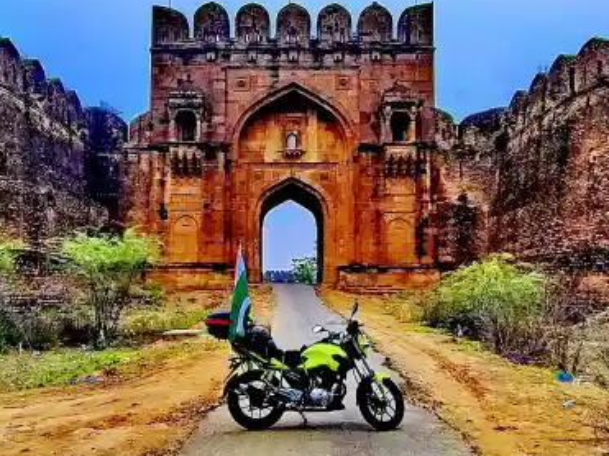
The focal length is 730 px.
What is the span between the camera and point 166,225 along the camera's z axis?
64.7 ft

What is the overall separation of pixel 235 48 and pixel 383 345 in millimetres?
12230

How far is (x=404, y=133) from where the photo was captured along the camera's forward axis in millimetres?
20771

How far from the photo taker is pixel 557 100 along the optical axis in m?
18.4

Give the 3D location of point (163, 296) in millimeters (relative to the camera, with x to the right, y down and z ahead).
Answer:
(-3560, 1715, 18122)

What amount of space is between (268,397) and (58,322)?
8970mm

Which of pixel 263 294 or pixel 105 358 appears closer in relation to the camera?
pixel 105 358

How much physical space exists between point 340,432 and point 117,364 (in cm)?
522

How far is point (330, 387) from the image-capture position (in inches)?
212

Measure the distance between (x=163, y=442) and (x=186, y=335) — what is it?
25.7ft

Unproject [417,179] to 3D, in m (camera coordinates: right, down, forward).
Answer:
(3.12, -1.33, 20.51)

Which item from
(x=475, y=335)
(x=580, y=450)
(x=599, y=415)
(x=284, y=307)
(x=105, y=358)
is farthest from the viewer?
(x=284, y=307)

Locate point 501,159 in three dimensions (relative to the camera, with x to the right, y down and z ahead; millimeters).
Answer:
(5471, -1892, 20779)

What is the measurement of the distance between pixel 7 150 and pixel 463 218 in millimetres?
12118

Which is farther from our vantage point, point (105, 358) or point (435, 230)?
point (435, 230)

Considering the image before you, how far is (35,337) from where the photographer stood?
12.1m

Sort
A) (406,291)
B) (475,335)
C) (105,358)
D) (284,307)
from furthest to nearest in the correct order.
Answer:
(406,291)
(284,307)
(475,335)
(105,358)

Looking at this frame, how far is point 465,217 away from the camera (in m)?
20.6

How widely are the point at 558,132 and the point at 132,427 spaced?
15007mm

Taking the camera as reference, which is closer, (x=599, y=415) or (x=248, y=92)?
(x=599, y=415)

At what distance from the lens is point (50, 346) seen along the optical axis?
39.4ft

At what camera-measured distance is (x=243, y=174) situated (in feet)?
67.3

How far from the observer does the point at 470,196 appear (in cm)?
2068
